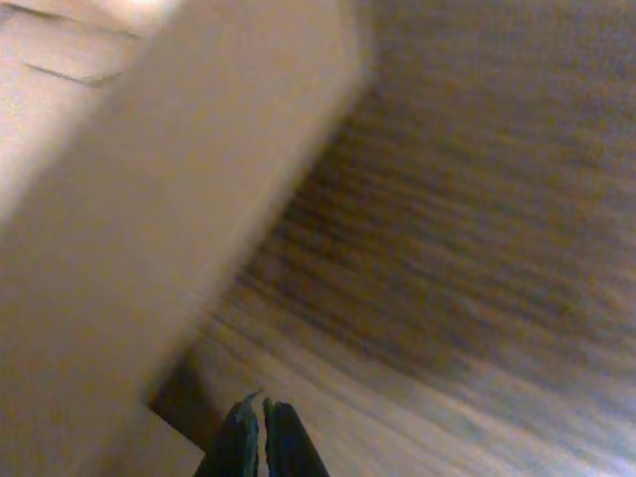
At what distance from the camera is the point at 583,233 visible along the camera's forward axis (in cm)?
8.9

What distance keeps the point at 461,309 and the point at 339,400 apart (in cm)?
3.7

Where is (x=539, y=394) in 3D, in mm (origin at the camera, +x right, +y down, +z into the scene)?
(41, 29, 95)

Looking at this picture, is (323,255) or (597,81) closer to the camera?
(597,81)

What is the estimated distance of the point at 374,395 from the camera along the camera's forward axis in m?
0.111

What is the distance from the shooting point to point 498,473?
100 mm

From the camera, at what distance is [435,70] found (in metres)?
0.097

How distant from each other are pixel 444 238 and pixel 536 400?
0.113 ft

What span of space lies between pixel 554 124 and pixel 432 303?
0.130 ft

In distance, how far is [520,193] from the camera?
0.304 ft

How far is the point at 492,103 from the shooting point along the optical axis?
0.093 meters

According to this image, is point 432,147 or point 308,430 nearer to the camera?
point 432,147

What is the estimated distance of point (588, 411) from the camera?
0.300 feet

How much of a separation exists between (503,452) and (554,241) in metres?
0.042

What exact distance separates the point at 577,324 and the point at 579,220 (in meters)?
0.018

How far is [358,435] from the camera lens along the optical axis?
4.51 inches

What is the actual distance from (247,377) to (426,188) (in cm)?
6.8

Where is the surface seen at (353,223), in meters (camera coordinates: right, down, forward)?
(0.007, -0.003, 0.109)

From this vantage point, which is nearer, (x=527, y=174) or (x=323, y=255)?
(x=527, y=174)

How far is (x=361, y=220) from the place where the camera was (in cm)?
10.8

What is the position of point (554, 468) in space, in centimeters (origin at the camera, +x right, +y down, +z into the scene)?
(4.4, 4.3, 9.5)
